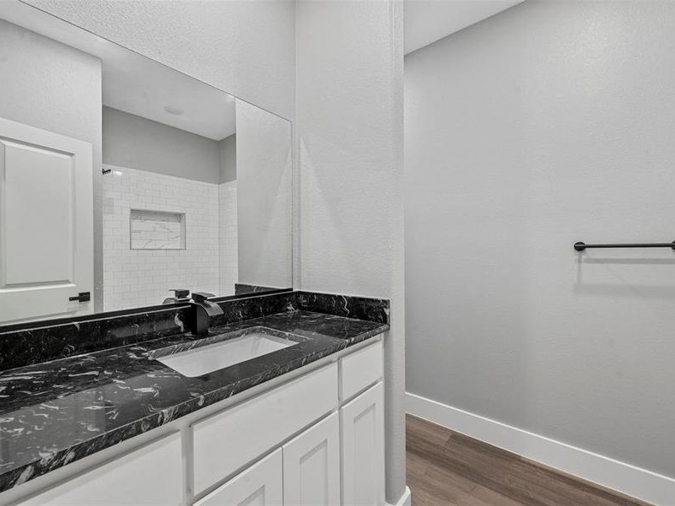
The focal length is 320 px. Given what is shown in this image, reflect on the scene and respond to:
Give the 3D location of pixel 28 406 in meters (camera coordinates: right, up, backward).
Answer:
(-0.63, -0.31, -0.63)

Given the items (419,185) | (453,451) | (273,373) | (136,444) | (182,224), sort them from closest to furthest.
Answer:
1. (136,444)
2. (273,373)
3. (182,224)
4. (453,451)
5. (419,185)

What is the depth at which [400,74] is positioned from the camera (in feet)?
4.71

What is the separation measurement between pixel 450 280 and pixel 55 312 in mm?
2027

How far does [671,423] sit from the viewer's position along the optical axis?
1527 mm

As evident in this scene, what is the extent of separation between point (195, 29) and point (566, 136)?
1.90m

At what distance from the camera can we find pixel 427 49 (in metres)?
2.23

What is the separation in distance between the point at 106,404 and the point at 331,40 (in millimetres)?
1733

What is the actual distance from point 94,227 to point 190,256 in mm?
354

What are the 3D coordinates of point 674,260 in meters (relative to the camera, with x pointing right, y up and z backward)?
(1.55, -0.03, -1.52)

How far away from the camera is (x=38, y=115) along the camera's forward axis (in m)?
0.91

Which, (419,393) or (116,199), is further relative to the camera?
(419,393)

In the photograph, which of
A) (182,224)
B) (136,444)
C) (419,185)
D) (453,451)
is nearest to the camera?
(136,444)

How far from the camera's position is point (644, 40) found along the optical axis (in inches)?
61.5

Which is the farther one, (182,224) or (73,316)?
(182,224)

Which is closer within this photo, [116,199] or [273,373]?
[273,373]

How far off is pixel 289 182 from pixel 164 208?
69 centimetres

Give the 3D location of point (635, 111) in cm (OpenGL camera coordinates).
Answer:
(144, 68, -159)

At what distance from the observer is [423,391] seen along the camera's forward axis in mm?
2303

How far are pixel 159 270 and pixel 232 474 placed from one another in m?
0.77

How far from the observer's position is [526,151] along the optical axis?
189cm

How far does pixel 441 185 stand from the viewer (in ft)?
7.22

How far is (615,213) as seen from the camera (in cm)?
164
